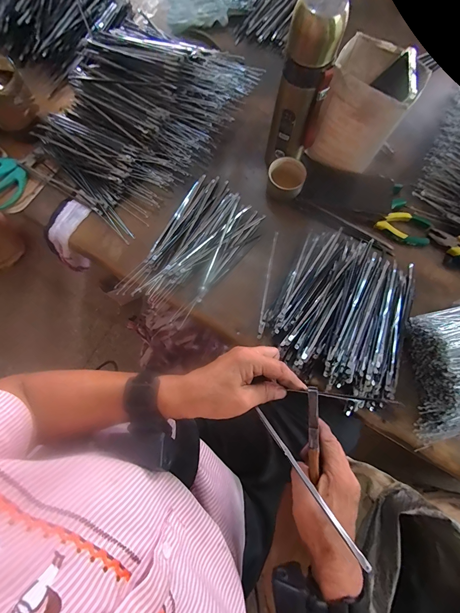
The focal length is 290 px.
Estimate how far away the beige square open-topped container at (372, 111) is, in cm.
45.5
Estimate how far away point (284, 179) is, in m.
0.48
